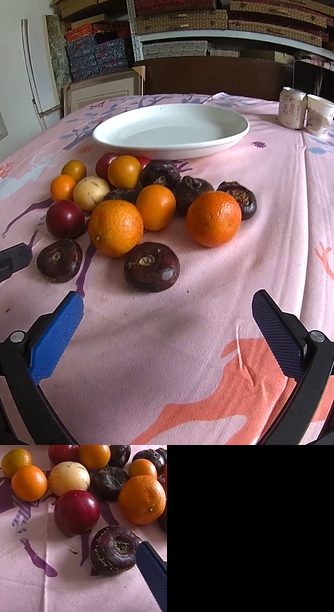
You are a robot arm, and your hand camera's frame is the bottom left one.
Out of the point at (13, 600) and the point at (60, 505), which one is the farther away?
=> The point at (60, 505).
What's the distance to the pale yellow fruit at (69, 478) from the camera position, in inches?
=> Approximately 7.0 in.
How far away does the point at (110, 494) sit from the point where this was shot, in inches?
=> Approximately 7.5 in.
In terms of distance from the camera, by what margin does the point at (86, 537) exceed the point at (16, 574), in inches?
=> Approximately 1.1 in.
I need to know: is the point at (19, 469) nearer the camera than the point at (47, 499) is? Reply YES or NO.
=> YES.
I want to know how far the point at (47, 499) is from the point at (110, 494). In inches, please.
=> Approximately 2.6 in.
